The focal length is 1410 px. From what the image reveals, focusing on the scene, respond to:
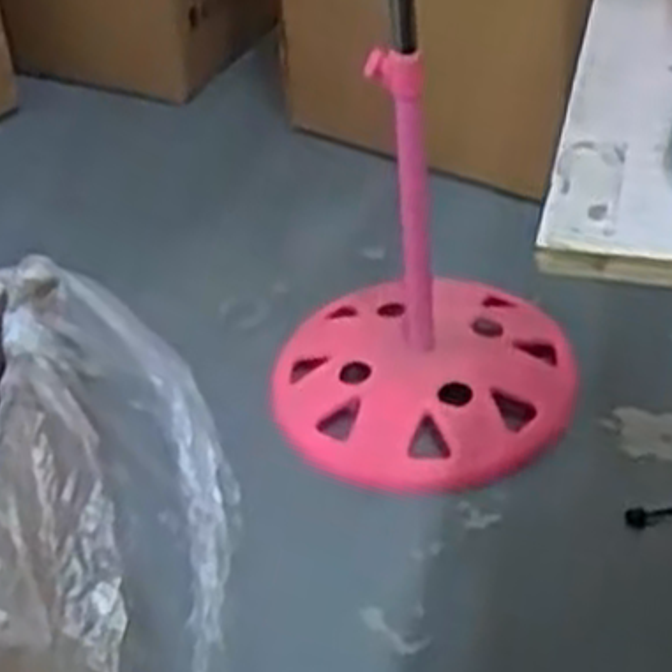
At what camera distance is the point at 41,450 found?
794 mm

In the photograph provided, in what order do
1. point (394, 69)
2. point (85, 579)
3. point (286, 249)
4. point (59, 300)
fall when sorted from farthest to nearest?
point (286, 249)
point (394, 69)
point (59, 300)
point (85, 579)

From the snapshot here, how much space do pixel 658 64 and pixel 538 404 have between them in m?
0.882

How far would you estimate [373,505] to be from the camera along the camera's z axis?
135.1cm

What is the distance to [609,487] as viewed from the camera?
51.99 inches

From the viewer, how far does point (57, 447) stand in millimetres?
795

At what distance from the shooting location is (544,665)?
1188mm

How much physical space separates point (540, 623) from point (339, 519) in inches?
8.49

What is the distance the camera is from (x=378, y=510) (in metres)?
1.346

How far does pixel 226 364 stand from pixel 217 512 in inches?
26.84

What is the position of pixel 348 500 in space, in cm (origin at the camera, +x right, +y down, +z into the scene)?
(1.2, 15.3, 135.9)

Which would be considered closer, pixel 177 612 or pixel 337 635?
pixel 177 612

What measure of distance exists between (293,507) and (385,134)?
560 mm

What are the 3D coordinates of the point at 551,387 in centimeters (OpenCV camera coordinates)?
(21.1, 5.0, 139.0)

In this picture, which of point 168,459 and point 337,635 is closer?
point 168,459

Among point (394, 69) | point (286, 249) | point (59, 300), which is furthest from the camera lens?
point (286, 249)

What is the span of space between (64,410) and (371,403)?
0.629 m

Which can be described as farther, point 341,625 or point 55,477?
point 341,625

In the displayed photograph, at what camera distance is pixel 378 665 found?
122.0 cm

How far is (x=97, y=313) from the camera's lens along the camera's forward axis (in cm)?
92.9

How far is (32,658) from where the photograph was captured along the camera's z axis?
67.6 centimetres

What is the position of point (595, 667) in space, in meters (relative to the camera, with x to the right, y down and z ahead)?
(0.211, 0.267, 1.171)

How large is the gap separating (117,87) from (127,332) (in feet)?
3.688
